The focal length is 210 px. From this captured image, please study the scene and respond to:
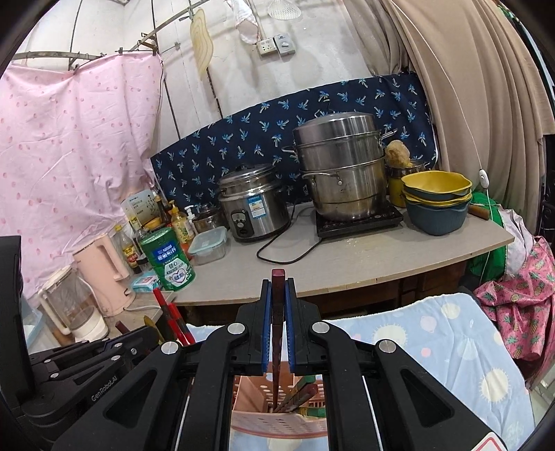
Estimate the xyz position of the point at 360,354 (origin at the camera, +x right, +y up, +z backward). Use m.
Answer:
(0.030, -0.045, -0.066)

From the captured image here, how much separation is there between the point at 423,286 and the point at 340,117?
0.578 m

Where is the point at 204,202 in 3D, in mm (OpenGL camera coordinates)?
(-408, 170, -1129)

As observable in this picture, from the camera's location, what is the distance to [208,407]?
0.130ft

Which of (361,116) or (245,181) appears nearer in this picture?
(361,116)

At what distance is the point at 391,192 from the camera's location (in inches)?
28.79

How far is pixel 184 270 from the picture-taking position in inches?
25.12

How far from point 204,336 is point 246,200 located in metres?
0.466

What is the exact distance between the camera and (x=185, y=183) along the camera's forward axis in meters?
1.077

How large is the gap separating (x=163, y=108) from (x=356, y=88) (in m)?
1.053

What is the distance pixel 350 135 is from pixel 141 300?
799 mm

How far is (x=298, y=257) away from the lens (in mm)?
615

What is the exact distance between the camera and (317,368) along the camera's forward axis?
2.47 inches

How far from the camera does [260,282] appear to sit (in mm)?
560

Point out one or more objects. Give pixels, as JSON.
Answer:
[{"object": "dark brown chopstick", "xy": [278, 312]}, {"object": "pink perforated utensil basket", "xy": [277, 421]}]

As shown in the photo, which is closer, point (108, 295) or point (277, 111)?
point (108, 295)

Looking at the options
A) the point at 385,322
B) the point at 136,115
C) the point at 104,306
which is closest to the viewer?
the point at 385,322

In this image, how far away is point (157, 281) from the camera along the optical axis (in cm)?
63.0
